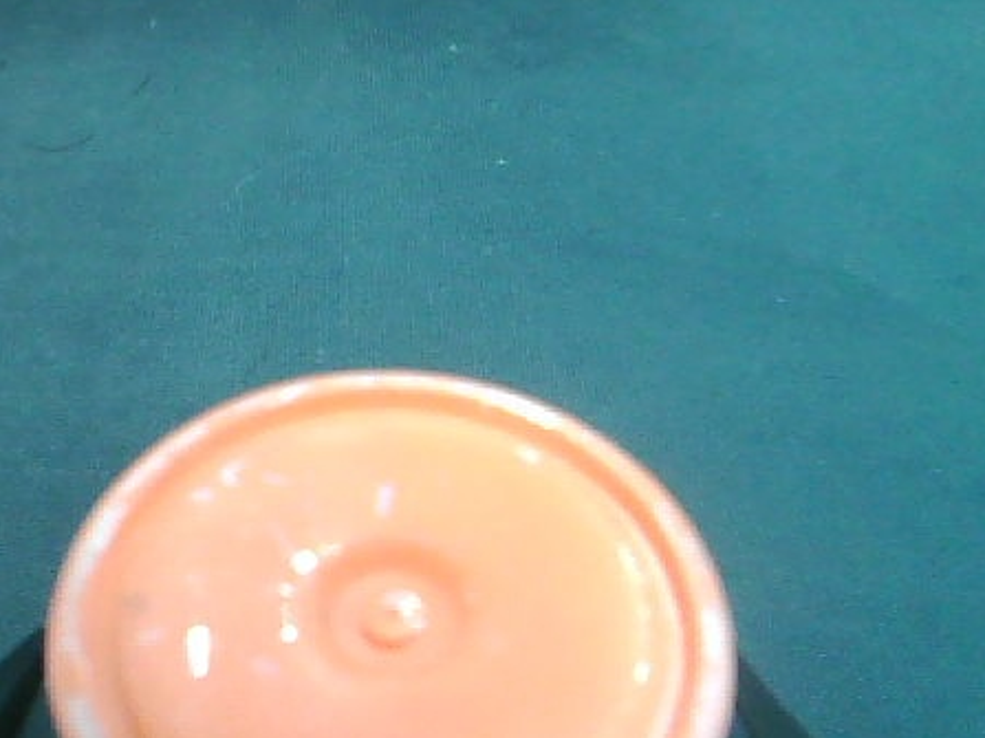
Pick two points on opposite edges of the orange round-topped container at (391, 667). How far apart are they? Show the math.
True size ≈ 4.9 cm
Edges: (49, 667), (732, 667)
Size in the image = 732 - 49 = 683 px
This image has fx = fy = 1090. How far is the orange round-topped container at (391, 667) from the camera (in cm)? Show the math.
Depth = focal length * true size / size in the image = 1090 * 4.9 / 683 = 7.8 cm
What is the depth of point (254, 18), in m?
0.719
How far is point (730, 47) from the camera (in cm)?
68.8
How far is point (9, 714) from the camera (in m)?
0.094
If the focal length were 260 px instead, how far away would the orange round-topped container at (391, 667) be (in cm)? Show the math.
Depth = focal length * true size / size in the image = 260 * 4.9 / 683 = 1.9 cm
